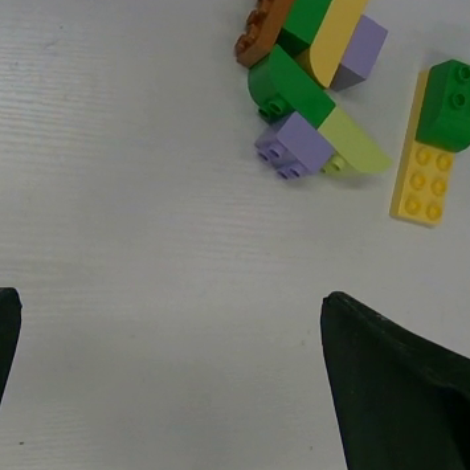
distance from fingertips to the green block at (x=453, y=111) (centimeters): 24
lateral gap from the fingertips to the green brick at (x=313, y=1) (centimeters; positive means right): 7
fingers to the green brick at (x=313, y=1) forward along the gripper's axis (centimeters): 19
